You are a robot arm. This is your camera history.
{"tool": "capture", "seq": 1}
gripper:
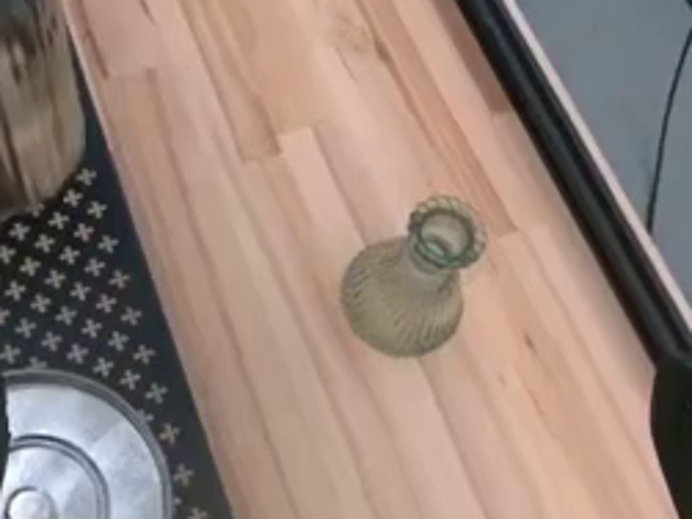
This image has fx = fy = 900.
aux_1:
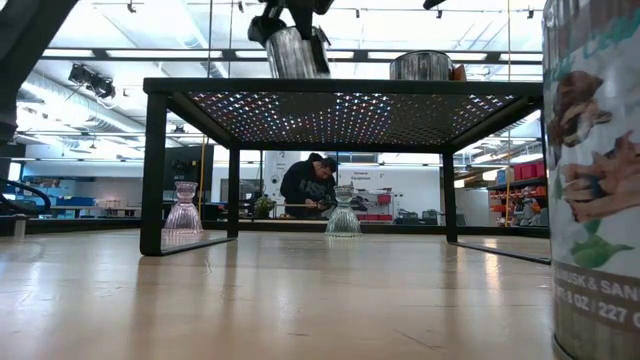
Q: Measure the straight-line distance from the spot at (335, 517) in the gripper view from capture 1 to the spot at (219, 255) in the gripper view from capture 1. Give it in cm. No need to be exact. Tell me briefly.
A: Around 16 centimetres, point to point.
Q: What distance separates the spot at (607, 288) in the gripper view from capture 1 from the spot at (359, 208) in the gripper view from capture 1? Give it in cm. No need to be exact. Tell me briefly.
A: Close to 16 centimetres.
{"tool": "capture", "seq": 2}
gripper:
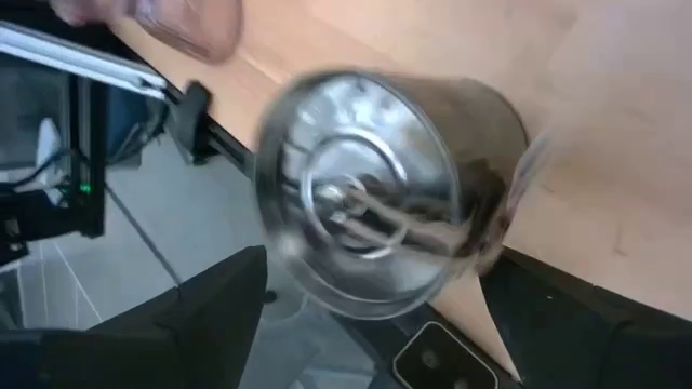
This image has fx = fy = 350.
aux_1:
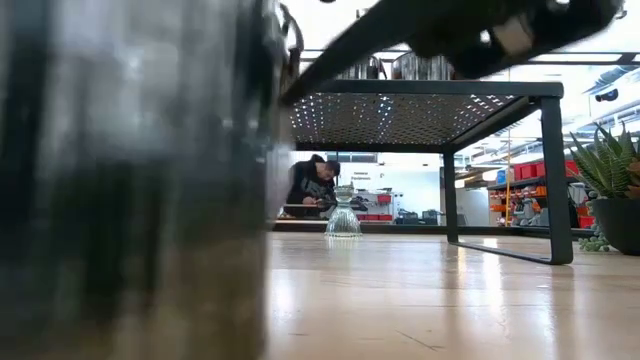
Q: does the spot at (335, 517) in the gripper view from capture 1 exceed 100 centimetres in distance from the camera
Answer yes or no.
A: No.
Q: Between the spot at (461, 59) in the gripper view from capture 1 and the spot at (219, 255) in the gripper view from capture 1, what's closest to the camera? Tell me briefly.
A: It looks like the spot at (219, 255) in the gripper view from capture 1 is nearer.
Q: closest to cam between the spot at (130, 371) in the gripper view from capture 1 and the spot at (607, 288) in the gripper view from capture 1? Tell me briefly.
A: The nearer one is the spot at (130, 371) in the gripper view from capture 1.
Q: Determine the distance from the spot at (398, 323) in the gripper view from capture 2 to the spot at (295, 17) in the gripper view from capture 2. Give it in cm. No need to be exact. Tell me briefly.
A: They're about 19 centimetres apart.
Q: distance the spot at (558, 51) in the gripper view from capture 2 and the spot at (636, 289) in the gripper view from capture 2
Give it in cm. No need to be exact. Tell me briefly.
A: Around 10 centimetres.
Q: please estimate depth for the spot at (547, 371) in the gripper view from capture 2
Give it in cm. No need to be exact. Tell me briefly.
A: The depth is 8 centimetres.
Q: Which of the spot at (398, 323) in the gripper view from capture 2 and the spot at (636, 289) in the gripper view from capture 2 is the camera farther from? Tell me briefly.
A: My answer is the spot at (398, 323) in the gripper view from capture 2.
